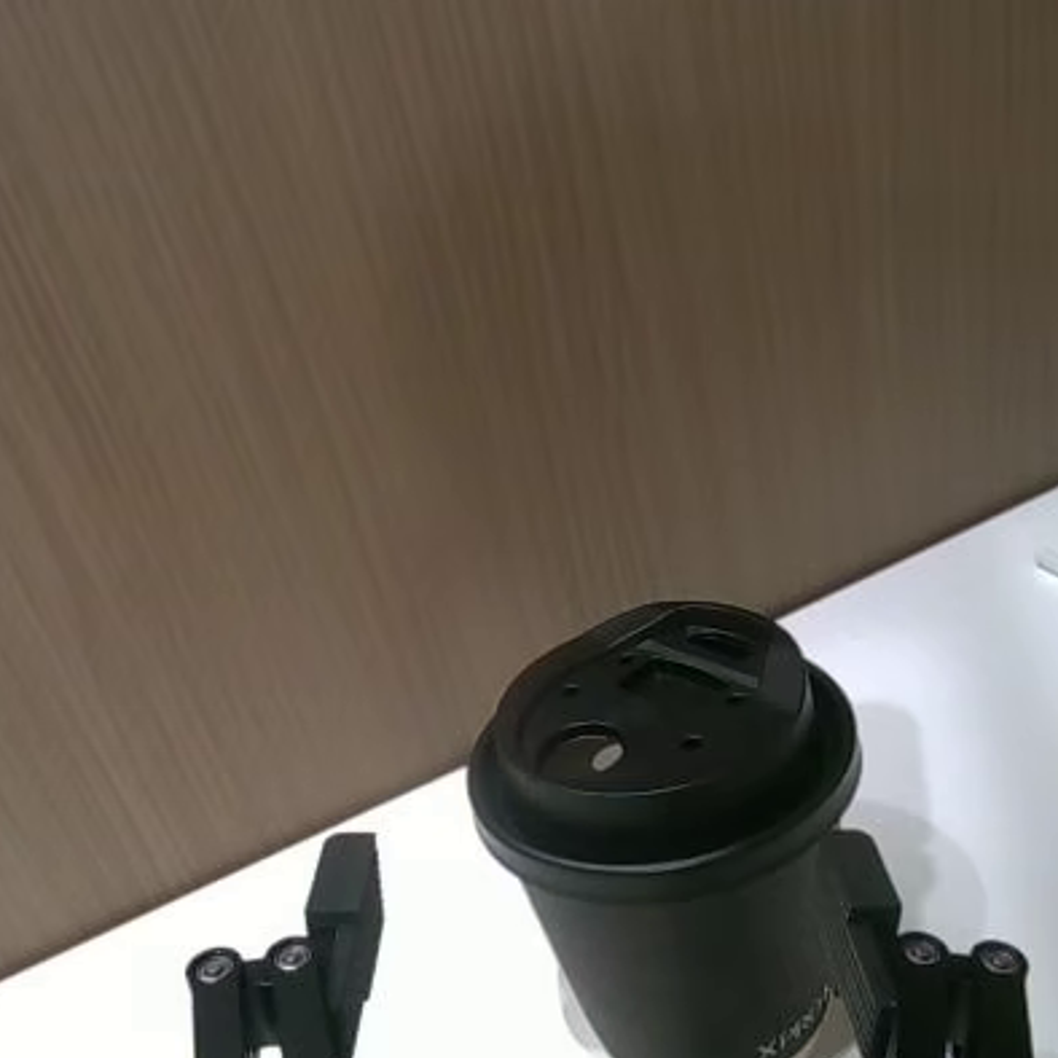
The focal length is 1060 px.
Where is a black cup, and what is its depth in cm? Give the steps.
Location: (664, 766)
Opposite edges: (544, 928), (857, 750)
Size in pixels = sqrt((857 - 544)^2 + (928 - 750)^2) = 360 px
Physical size ≈ 7.5 cm
Distance = focal length * physical size / size in pixels = 1060 * 7.5 / 360 = 22.1 cm
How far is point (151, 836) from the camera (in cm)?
37.7
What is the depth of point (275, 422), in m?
0.339
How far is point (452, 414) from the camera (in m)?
0.365
